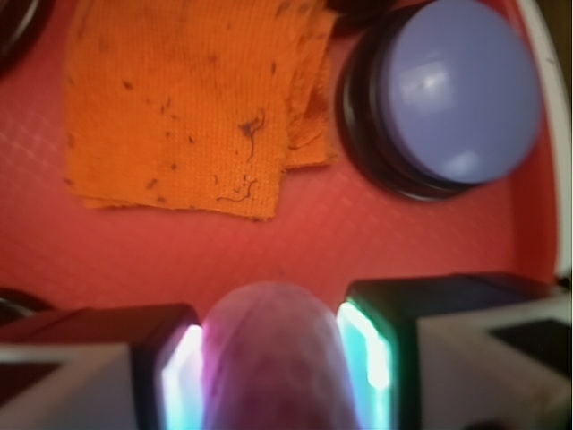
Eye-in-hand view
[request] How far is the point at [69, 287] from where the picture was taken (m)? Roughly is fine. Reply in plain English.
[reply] From the lens, the point at [69, 287] is about 0.14 m away.
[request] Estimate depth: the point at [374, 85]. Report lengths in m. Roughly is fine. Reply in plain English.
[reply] The range from the camera to the point at [374, 85] is 0.11 m.
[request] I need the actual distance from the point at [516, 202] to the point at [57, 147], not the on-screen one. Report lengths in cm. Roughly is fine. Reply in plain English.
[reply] The point at [57, 147] lies at a distance from the point at [516, 202] of about 23 cm.
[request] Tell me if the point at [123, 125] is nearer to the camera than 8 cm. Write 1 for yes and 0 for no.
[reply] 0
